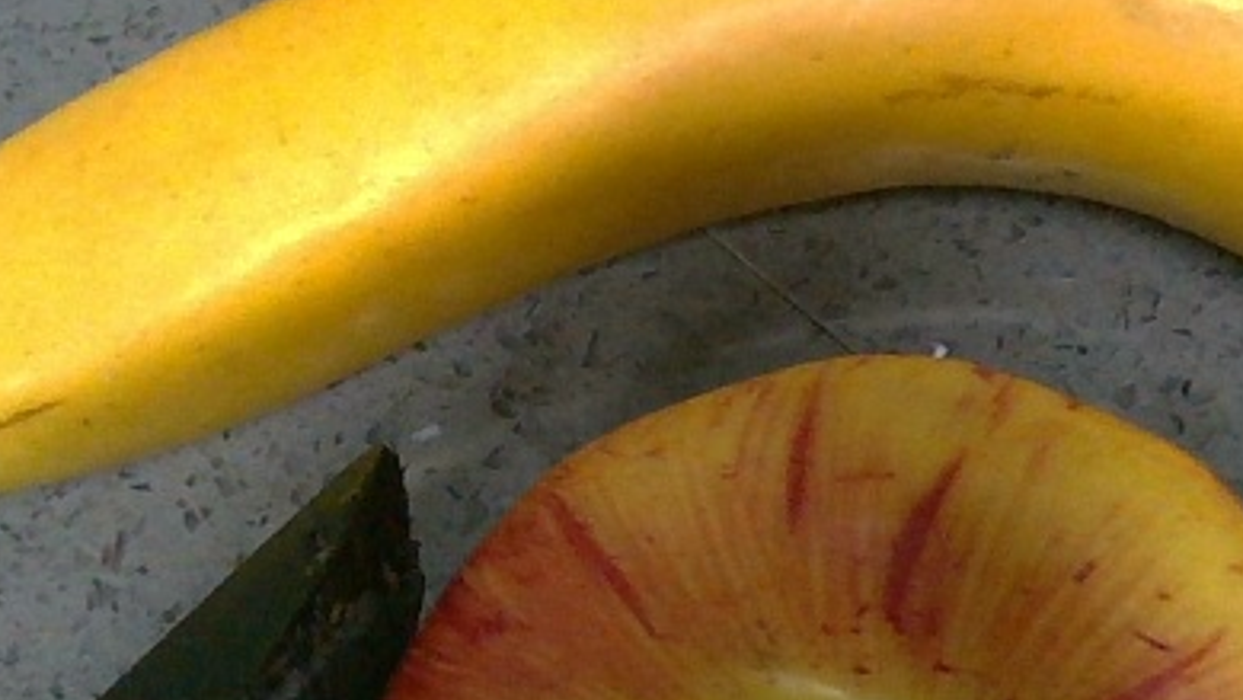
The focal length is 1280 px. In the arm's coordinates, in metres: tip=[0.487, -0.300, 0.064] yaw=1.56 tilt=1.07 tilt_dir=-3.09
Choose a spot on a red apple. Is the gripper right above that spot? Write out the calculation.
Red apple: pixel (893, 647)
Going straight down, the gripper lands at: (816, 463)
Gap right in the image ≈ 0.004 m
Gap up in the image ≈ -0.019 m
Image right, in the arm's axes = (cos(yaw), sin(yaw)) = (cos(1.56), sin(1.56)) = (0.011, 1.000)
Image up, in the arm's axes = (-sin(yaw), cos(yaw)) = (-1.000, 0.011)
Move = gap right × image right + gap up × image up = 0.004 × (0.011, 1.000) + (-0.019) × (-1.000, 0.011) = (0.019, 0.004) m
Goal = tip + move = (0.487, -0.300) + (0.019, 0.004) = (0.506, -0.296) m
Length of the move = √(0.019² + 0.004²) = 0.019 m
Lined up (within 0.02 m)? 0.019 < 0.02, so yes
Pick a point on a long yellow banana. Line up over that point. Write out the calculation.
Long yellow banana: pixel (1142, 17)
Going straight down, the gripper lands at: (816, 463)
Gap right in the image ≈ 0.033 m
Gap up in the image ≈ 0.042 m
Image right, in the arm's axes = (cos(yaw), sin(yaw)) = (cos(1.56), sin(1.56)) = (0.011, 1.000)
Image up, in the arm's axes = (-sin(yaw), cos(yaw)) = (-1.000, 0.011)
Move = gap right × image right + gap up × image up = 0.033 × (0.011, 1.000) + 0.042 × (-1.000, 0.011) = (-0.042, 0.033) m
Goal = tip + move = (0.487, -0.300) + (-0.042, 0.033) = (0.445, -0.267) m
Length of the move = √((-0.042)² + 0.033²) = 0.053 m
Lined up already (within 0.02 m)? 0.053 ≥ 0.02, so no
